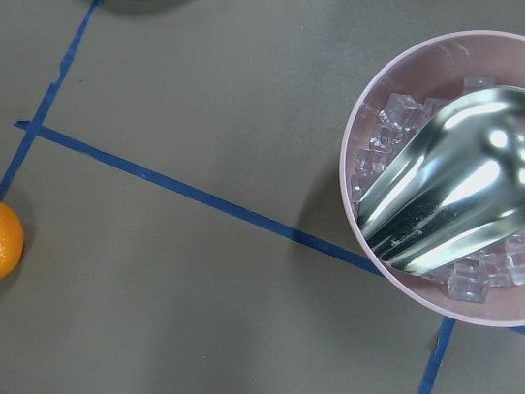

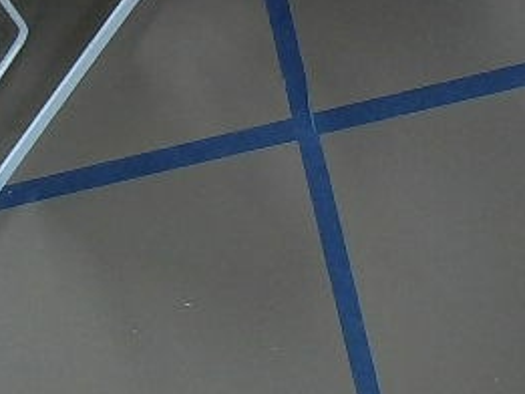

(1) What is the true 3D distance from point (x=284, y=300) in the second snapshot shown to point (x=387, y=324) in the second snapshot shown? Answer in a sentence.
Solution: Point (x=387, y=324) in the second snapshot shown lies at a distance from point (x=284, y=300) in the second snapshot shown of about 4.6 cm.
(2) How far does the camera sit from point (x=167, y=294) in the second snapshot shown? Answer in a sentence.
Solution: In camera coordinates, point (x=167, y=294) in the second snapshot shown has a depth of 40.8 cm.
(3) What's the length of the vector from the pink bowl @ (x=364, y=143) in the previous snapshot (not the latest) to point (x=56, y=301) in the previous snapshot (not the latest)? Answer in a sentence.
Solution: In the real scene, the pink bowl @ (x=364, y=143) in the previous snapshot (not the latest) and point (x=56, y=301) in the previous snapshot (not the latest) are separated by 29.3 cm, point to point.
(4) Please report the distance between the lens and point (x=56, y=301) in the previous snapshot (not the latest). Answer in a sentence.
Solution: Point (x=56, y=301) in the previous snapshot (not the latest) has a depth from the camera of 38.5 cm.
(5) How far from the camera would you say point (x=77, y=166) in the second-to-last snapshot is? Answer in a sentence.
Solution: In camera coordinates, point (x=77, y=166) in the second-to-last snapshot has a depth of 40.1 cm.
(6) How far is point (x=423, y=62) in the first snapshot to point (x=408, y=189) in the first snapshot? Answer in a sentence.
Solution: The actual distance between point (x=423, y=62) in the first snapshot and point (x=408, y=189) in the first snapshot is close to 9.5 cm.
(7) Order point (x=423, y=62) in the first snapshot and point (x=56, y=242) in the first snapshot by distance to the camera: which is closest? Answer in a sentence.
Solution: Out of point (x=423, y=62) in the first snapshot and point (x=56, y=242) in the first snapshot, closest to the camera is point (x=423, y=62) in the first snapshot.
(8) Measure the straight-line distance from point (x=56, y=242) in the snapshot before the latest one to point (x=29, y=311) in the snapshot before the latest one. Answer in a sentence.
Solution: The direct distance between point (x=56, y=242) in the snapshot before the latest one and point (x=29, y=311) in the snapshot before the latest one works out to 6.4 cm.
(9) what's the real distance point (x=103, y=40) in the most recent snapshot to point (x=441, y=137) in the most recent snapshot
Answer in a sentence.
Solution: The estimated distance from point (x=441, y=137) in the most recent snapshot to point (x=103, y=40) in the most recent snapshot is 15.4 cm.
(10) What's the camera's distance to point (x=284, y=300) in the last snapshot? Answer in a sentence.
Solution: The image puts point (x=284, y=300) in the last snapshot at a depth of 40.7 cm.
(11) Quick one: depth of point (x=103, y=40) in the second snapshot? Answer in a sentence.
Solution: Looking through the camera, point (x=103, y=40) in the second snapshot is about 41.7 cm away.
